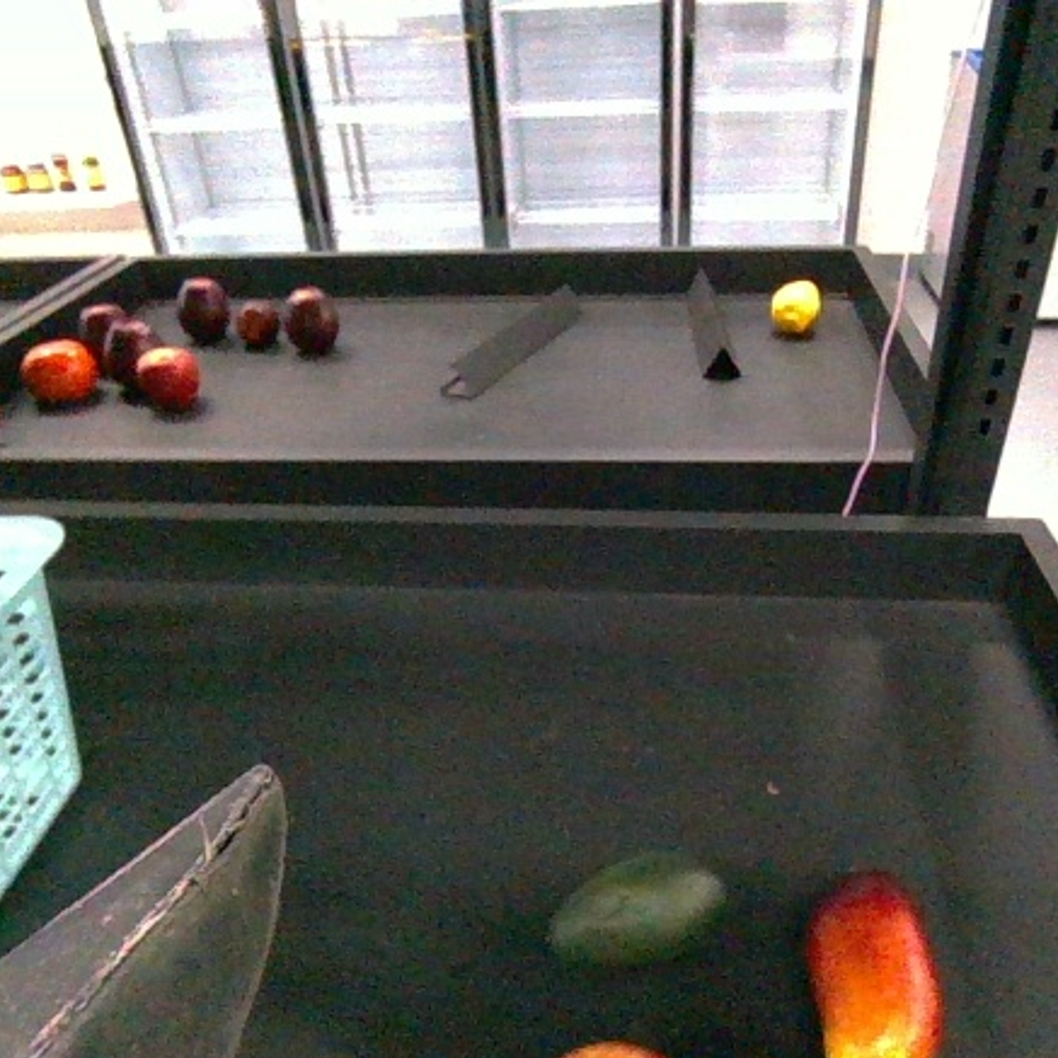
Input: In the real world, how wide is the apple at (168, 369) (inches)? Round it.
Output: 3 inches.
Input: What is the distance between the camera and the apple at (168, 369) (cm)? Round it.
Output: 118 centimeters.
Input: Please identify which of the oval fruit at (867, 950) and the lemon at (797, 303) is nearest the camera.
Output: The oval fruit.
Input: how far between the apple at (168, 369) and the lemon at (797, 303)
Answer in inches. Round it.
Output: 32 inches.
